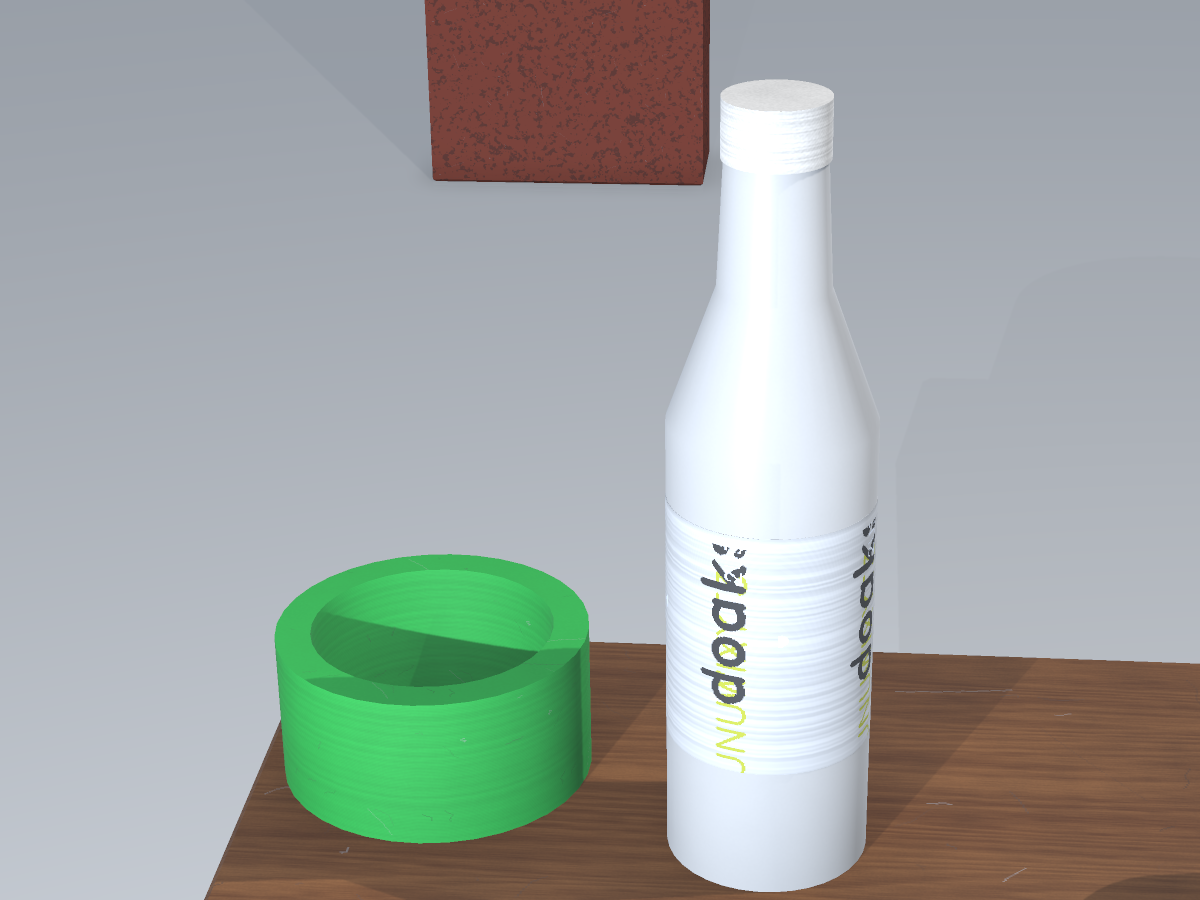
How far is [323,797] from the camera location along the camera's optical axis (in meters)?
0.748

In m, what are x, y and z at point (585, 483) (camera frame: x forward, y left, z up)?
(2.583, 0.015, -0.035)

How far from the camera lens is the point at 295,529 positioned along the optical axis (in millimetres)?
2495

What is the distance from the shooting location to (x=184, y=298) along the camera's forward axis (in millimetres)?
3099

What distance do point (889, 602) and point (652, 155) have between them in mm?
1274

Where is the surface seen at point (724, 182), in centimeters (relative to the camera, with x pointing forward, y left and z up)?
(65.2, -3.3, 7.1)

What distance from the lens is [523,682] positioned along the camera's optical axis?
73.2 centimetres

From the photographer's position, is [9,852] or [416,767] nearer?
[416,767]

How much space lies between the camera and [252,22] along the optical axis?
14.231 feet

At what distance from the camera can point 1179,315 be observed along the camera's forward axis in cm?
299.3

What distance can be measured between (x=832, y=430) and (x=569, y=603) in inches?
5.81

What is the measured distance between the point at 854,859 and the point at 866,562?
0.323 feet

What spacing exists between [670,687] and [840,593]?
0.063m

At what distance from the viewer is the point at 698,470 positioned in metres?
0.668

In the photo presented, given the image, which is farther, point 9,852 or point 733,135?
point 9,852

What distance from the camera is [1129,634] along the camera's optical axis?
7.442 ft

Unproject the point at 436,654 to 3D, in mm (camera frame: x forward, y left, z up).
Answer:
(813, 54, -68)

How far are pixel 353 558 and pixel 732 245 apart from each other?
1810 millimetres

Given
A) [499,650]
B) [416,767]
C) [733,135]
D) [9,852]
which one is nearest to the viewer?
[733,135]

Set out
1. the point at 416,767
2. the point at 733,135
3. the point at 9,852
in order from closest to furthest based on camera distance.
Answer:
the point at 733,135, the point at 416,767, the point at 9,852

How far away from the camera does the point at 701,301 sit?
3.061 meters

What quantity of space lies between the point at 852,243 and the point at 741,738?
2.592 m
